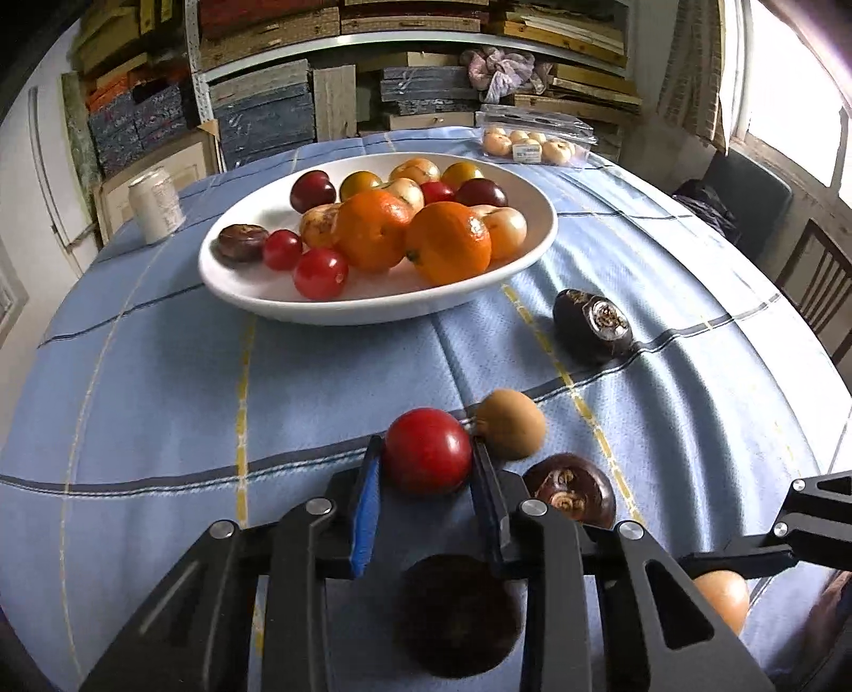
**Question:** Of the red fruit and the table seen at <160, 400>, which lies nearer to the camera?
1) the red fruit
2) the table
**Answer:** 1

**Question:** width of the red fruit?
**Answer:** 0.029 m.

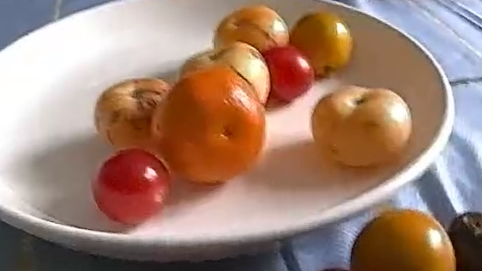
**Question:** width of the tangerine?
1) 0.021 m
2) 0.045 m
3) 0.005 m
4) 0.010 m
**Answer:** 2

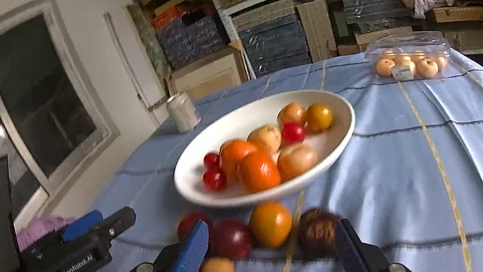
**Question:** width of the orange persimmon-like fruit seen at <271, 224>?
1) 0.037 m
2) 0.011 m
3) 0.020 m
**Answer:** 1

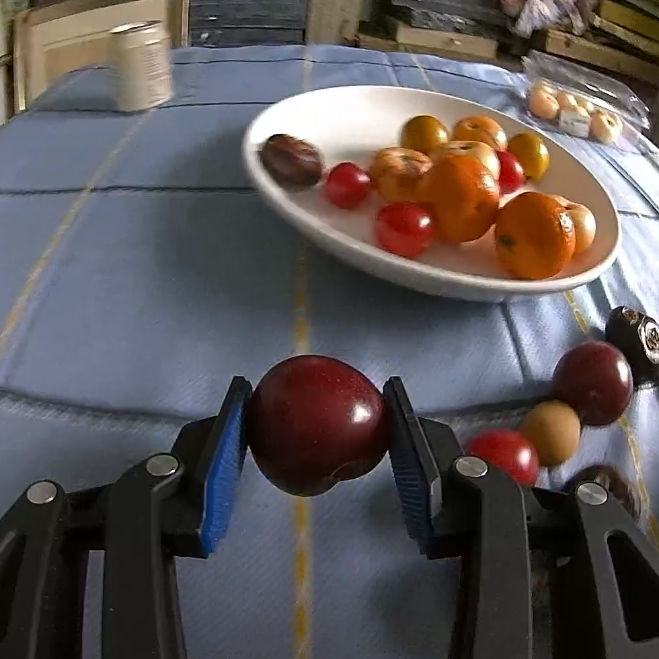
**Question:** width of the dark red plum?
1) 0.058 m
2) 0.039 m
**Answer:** 2

